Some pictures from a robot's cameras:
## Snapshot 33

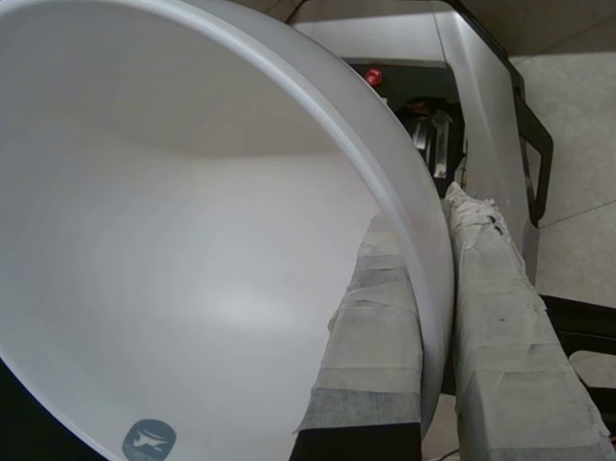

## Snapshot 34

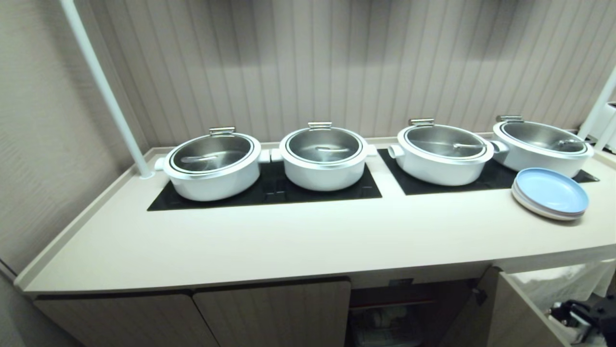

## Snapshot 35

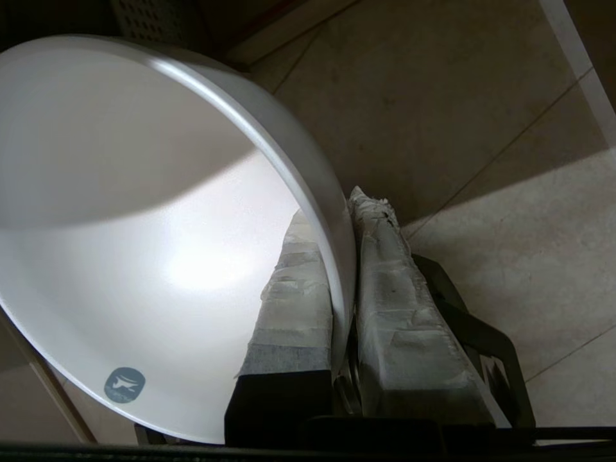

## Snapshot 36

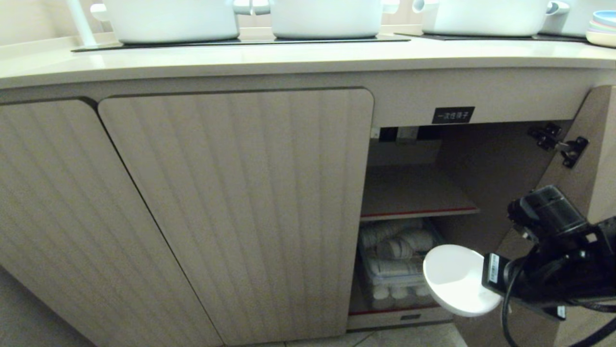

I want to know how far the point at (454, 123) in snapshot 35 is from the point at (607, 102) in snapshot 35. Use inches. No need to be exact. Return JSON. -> {"result_in": 8}
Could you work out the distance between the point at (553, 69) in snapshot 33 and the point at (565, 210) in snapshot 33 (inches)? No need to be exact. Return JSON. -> {"result_in": 12}
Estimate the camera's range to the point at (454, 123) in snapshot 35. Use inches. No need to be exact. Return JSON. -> {"result_in": 25}
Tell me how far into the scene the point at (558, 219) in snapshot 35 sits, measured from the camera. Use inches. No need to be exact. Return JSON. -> {"result_in": 26}
